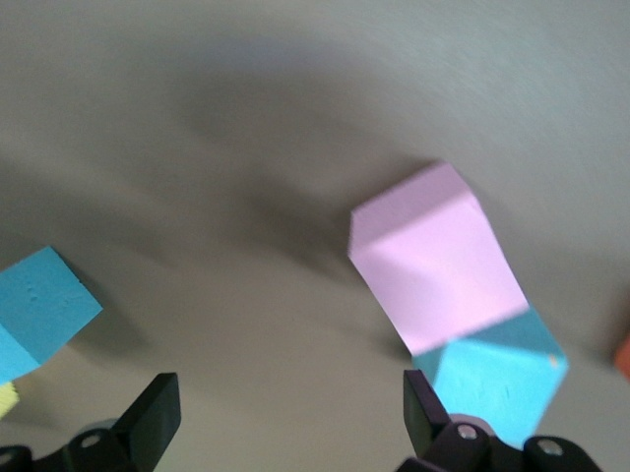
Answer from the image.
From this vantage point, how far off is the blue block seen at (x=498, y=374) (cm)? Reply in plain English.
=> Along the camera's viewing axis, the blue block seen at (x=498, y=374) is 18.8 centimeters out.
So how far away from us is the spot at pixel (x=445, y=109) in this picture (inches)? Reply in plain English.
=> The depth of the spot at pixel (x=445, y=109) is 7.8 inches.
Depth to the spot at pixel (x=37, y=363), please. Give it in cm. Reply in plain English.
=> In camera coordinates, the spot at pixel (x=37, y=363) has a depth of 22.8 centimeters.
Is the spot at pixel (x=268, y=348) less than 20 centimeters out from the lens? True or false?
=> False.
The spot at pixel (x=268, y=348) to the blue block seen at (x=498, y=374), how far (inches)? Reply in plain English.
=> The Euclidean distance from the spot at pixel (x=268, y=348) to the blue block seen at (x=498, y=374) measures 6.0 inches.
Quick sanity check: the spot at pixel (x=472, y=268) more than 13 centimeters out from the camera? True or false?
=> True.
